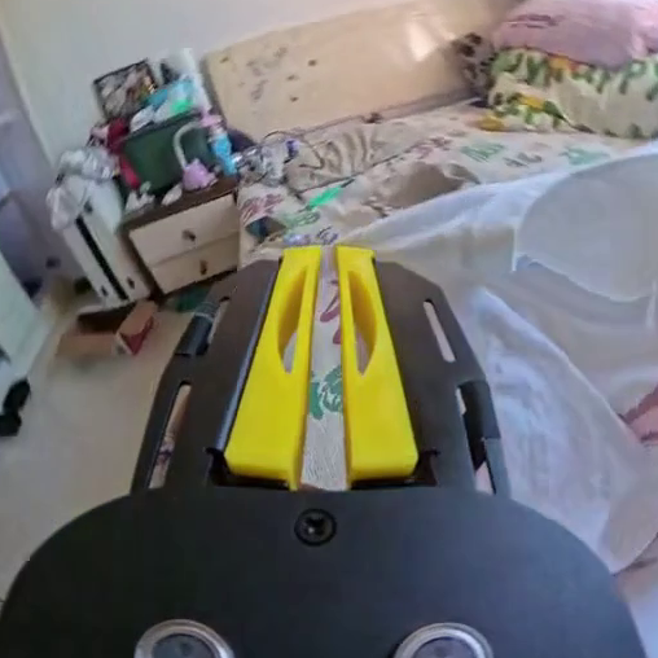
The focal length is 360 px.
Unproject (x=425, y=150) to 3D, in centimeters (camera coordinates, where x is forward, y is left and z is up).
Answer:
(118.3, -36.0, 63.3)

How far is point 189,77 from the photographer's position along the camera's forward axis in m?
1.392

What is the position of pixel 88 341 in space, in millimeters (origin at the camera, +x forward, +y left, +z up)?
(1456, 1080, -107)

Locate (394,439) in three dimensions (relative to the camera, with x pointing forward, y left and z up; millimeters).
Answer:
(71, -13, -22)

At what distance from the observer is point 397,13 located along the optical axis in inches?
57.82

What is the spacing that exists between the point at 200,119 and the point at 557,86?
1.577 m

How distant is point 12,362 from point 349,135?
81.88 inches

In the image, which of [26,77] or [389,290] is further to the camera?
[26,77]

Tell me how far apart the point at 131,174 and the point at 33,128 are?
84.7cm

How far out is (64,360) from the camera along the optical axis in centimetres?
166.5

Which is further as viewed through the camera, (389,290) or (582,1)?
(582,1)

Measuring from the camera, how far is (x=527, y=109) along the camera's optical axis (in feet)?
3.758

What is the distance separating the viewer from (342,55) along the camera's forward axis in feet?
5.088

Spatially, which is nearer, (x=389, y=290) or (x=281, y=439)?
(x=281, y=439)

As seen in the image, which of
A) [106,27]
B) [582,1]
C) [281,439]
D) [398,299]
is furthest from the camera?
[106,27]

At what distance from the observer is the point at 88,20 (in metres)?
1.159

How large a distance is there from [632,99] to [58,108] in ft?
8.870

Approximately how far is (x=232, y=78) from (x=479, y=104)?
1.338 metres

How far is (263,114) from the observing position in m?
1.632

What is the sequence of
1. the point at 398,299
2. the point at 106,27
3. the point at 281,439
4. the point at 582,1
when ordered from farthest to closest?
the point at 106,27, the point at 582,1, the point at 398,299, the point at 281,439

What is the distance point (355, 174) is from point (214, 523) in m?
1.318

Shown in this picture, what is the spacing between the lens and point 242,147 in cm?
152.8

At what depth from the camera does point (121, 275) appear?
5.236 ft
